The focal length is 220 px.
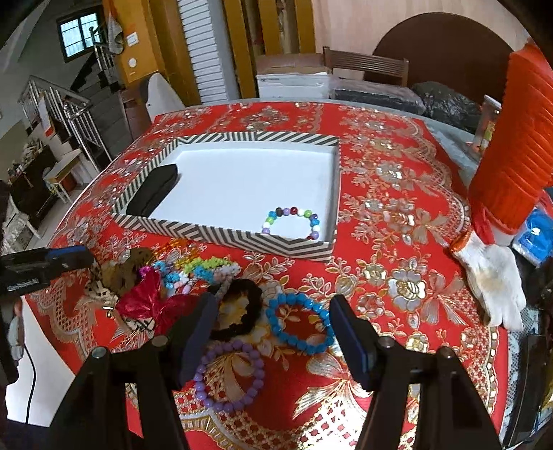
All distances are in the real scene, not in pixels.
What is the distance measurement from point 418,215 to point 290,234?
0.186 m

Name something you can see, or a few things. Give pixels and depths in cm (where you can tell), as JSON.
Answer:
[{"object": "red bow", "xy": [151, 300], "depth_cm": 18.1}, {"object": "blue bead bracelet", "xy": [300, 327]}, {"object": "purple bead bracelet", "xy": [229, 376]}, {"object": "black scrunchie", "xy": [238, 313], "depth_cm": 20.2}, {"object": "multicoloured bead bracelet", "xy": [293, 223]}]

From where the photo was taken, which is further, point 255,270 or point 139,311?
point 255,270

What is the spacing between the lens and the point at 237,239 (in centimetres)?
23.5

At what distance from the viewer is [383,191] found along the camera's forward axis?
302 millimetres

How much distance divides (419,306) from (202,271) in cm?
23.6

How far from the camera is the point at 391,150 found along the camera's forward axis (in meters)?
0.381

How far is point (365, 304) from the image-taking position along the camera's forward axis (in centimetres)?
19.5

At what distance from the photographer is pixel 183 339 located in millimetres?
72

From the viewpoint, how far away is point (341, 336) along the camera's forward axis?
0.291ft

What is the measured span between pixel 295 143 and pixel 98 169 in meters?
2.494

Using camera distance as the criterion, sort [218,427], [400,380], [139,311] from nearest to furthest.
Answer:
[400,380], [218,427], [139,311]

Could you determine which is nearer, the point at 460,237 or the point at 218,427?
the point at 218,427

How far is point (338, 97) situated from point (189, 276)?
69.7 centimetres

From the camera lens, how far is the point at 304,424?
0.125 metres

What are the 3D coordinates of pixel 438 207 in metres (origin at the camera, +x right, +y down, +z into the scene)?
(0.249, -0.032, 0.272)

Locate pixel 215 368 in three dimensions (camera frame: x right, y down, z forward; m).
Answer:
(-0.055, 0.129, 0.164)

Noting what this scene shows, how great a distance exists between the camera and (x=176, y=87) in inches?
40.66
